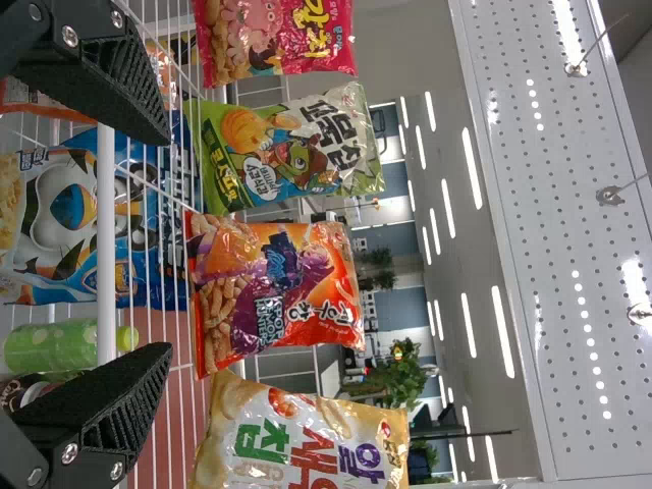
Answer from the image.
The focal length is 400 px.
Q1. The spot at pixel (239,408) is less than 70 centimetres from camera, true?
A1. yes

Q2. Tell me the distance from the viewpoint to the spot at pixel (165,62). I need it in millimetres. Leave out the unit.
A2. 613

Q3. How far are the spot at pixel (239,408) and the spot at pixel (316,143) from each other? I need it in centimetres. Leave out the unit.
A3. 31.1

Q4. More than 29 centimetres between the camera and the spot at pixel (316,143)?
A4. yes

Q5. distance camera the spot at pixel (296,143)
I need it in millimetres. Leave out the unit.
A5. 488

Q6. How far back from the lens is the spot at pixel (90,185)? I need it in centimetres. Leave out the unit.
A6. 47.6

